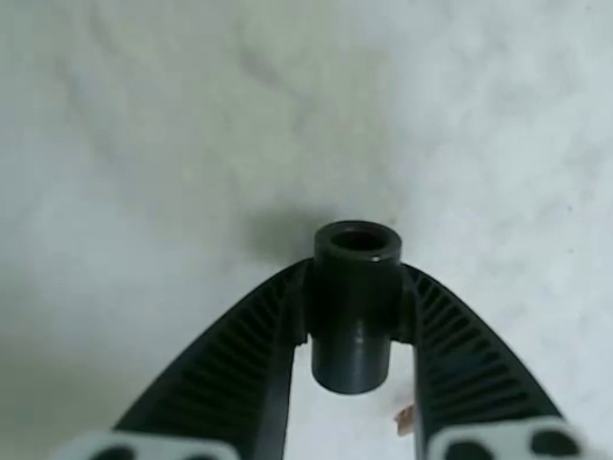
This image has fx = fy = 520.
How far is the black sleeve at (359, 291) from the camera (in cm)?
12.6
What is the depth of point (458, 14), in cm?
12.4
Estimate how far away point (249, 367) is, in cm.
9.2
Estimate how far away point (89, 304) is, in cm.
13.5
